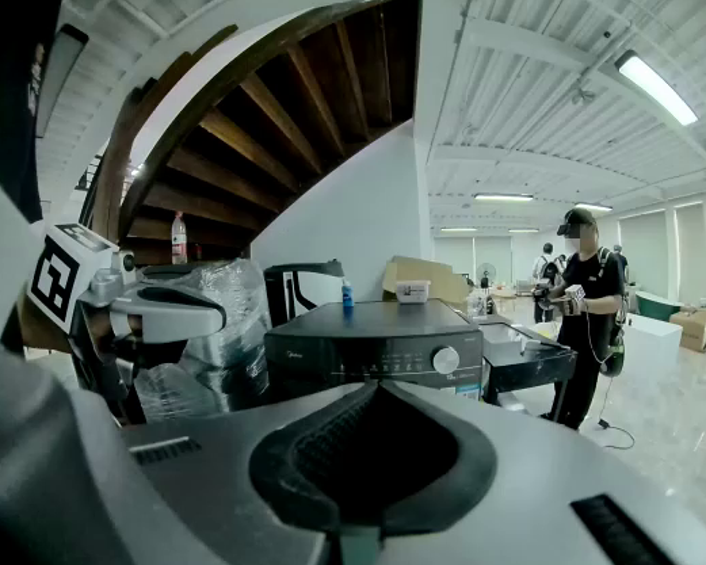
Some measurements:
Find any machine. Give the pixel, then the depth in centimeters.
<363, 340>, 48 centimetres
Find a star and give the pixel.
No star in view, so I can't say.
Order the point at <252, 310> and the point at <357, 240> by distance to the camera: which is closest? Tell me briefly.
The point at <252, 310>, by the look of it.
